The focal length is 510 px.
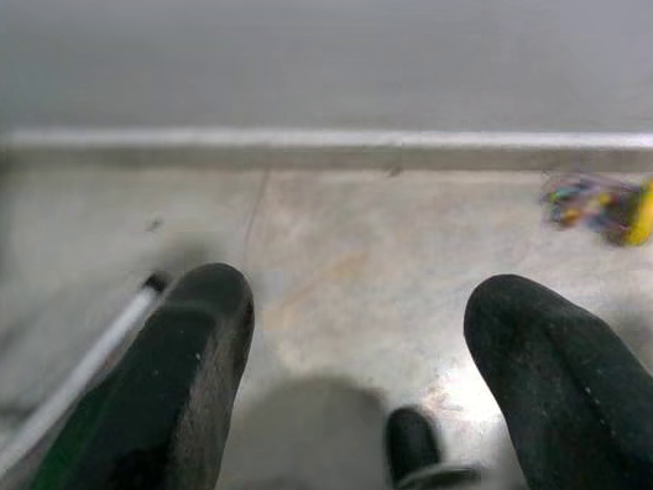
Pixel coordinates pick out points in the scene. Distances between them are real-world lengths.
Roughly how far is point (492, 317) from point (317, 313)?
1.891 feet

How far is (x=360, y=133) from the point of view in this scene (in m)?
0.61

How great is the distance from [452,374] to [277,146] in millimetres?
361

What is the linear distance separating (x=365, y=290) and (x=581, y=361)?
600 mm

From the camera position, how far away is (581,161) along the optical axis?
62.5 centimetres

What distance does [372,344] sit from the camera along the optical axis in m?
0.65

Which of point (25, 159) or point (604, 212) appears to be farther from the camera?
point (25, 159)

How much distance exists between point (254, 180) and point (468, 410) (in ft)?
1.35

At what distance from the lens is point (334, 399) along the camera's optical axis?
2.097ft

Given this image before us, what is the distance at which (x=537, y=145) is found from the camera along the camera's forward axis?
23.38 inches

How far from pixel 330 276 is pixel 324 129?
0.629 ft

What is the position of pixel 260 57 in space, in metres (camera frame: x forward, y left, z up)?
(0.466, 0.061, 0.172)

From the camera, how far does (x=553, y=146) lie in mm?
594

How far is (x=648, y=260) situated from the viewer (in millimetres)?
644

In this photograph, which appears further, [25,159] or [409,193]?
[25,159]

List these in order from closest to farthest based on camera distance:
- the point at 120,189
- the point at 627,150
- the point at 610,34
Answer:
the point at 610,34, the point at 627,150, the point at 120,189

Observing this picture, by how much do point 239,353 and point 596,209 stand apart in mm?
673

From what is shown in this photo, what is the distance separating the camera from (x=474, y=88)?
0.50 meters

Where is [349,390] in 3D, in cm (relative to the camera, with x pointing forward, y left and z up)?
(64.0, -2.9, -18.4)

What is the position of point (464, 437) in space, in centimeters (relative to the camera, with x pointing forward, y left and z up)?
(61.9, -16.9, -23.7)

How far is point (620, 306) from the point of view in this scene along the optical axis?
636 millimetres

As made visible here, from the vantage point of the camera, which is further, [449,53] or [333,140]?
[333,140]

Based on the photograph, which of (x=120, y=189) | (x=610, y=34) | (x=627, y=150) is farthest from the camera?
(x=120, y=189)
